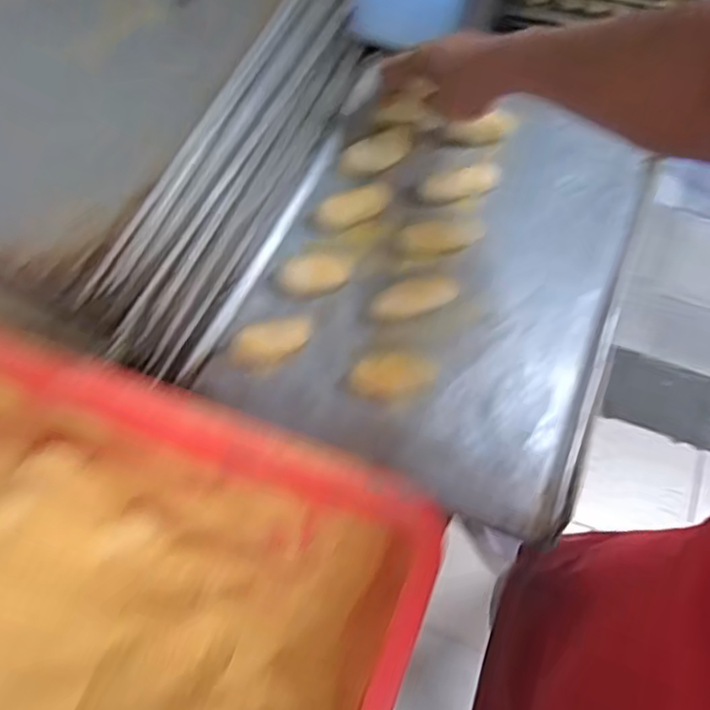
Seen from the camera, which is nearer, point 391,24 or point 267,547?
point 267,547

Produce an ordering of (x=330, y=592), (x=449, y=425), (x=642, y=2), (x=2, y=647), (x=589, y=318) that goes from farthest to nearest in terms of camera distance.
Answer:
1. (x=642, y=2)
2. (x=589, y=318)
3. (x=449, y=425)
4. (x=330, y=592)
5. (x=2, y=647)

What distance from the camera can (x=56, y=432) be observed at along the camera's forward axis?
1.777 ft

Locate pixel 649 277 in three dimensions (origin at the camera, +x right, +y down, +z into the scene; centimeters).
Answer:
(78.5, -20.6, 177.4)

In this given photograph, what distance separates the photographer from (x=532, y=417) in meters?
0.562

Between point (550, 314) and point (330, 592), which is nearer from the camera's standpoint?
point (330, 592)

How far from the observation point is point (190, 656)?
0.463 meters

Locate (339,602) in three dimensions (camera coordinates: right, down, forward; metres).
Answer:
(-0.012, 0.182, 0.491)

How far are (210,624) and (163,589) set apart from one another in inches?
1.69

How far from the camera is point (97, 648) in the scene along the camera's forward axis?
451 millimetres

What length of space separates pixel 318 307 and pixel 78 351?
0.204 metres

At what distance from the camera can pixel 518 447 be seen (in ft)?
1.789

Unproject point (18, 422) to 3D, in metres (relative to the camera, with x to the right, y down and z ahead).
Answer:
(-0.277, 0.055, 0.548)

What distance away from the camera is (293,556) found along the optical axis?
1.681 ft

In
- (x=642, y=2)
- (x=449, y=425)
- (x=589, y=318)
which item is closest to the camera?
(x=449, y=425)

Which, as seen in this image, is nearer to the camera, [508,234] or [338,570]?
[338,570]

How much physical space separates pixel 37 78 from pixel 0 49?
0.028m

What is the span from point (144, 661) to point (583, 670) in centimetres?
28.7

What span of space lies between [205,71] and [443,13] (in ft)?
4.441

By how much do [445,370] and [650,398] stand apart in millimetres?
1168

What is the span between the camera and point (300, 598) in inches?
19.47

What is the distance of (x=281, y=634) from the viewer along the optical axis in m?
0.479

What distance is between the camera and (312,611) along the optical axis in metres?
0.488
